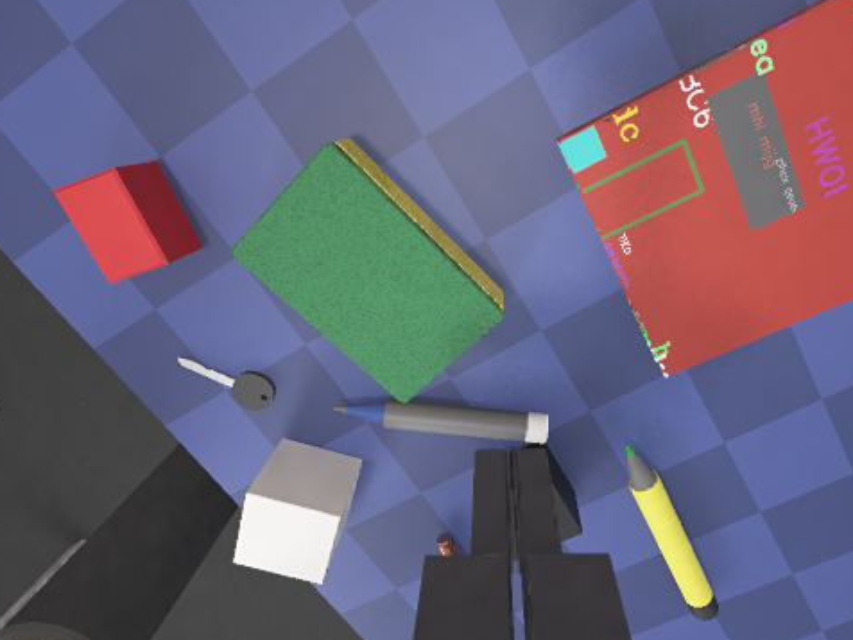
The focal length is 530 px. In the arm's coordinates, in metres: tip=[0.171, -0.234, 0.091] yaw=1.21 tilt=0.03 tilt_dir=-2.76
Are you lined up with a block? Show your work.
Block: at (129, 219)
Spot straight below the gripper: (507, 325)
Error right in the picture ≈ -0.172 m
Error up in the picture ≈ 0.068 m
Picture right, in the arm's axes = (cos(yaw), sin(yaw)) = (cos(1.21), sin(1.21)) = (0.353, 0.936)
Picture up, in the arm's axes = (-sin(yaw), cos(yaw)) = (-0.936, 0.353)
Move = error right * picture right + error up * picture up = -0.172 * (0.353, 0.936) + 0.068 * (-0.936, 0.353) = (-0.124, -0.137) m
New position = tip + move = (0.171, -0.234) + (-0.124, -0.137) = (0.047, -0.371) m
Length of the move = sqrt((-0.124)^2 + (-0.137)^2) = 0.185 m
Lined up (within 0.02 m)? 0.185 >= 0.02, so no
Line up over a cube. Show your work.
Cube: at (296, 511)
Spot straight below the gripper: (507, 325)
Error right in the picture ≈ -0.113 m
Error up in the picture ≈ -0.084 m
Picture right, in the arm's axes = (cos(yaw), sin(yaw)) = (cos(1.21), sin(1.21)) = (0.353, 0.936)
Picture up, in the arm's axes = (-sin(yaw), cos(yaw)) = (-0.936, 0.353)
Move = error right * picture right + error up * picture up = -0.113 * (0.353, 0.936) + (-0.084) * (-0.936, 0.353) = (0.039, -0.135) m
New position = tip + move = (0.171, -0.234) + (0.039, -0.135) = (0.210, -0.369) m
Length of the move = sqrt(0.039^2 + (-0.135)^2) = 0.141 m
Already lined up (within 0.02 m)? 0.141 >= 0.02, so no
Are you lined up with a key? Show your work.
Key: at (241, 386)
Spot straight below the gripper: (507, 325)
Error right in the picture ≈ -0.155 m
Error up in the picture ≈ -0.035 m
Picture right, in the arm's axes = (cos(yaw), sin(yaw)) = (cos(1.21), sin(1.21)) = (0.353, 0.936)
Picture up, in the arm's axes = (-sin(yaw), cos(yaw)) = (-0.936, 0.353)
Move = error right * picture right + error up * picture up = -0.155 * (0.353, 0.936) + (-0.035) * (-0.936, 0.353) = (-0.022, -0.157) m
New position = tip + move = (0.171, -0.234) + (-0.022, -0.157) = (0.149, -0.391) m
Length of the move = sqrt((-0.022)^2 + (-0.157)^2) = 0.159 m
Lined up (within 0.02 m)? 0.159 >= 0.02, so no
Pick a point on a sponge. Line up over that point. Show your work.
Sponge: at (371, 271)
Spot straight below the gripper: (507, 325)
Error right in the picture ≈ -0.064 m
Error up in the picture ≈ 0.042 m
Picture right, in the arm's axes = (cos(yaw), sin(yaw)) = (cos(1.21), sin(1.21)) = (0.353, 0.936)
Picture up, in the arm's axes = (-sin(yaw), cos(yaw)) = (-0.936, 0.353)
Move = error right * picture right + error up * picture up = -0.064 * (0.353, 0.936) + 0.042 * (-0.936, 0.353) = (-0.062, -0.045) m
New position = tip + move = (0.171, -0.234) + (-0.062, -0.045) = (0.109, -0.279) m
Length of the move = sqrt((-0.062)^2 + (-0.045)^2) = 0.077 m
Already lined up (within 0.02 m)? 0.077 >= 0.02, so no
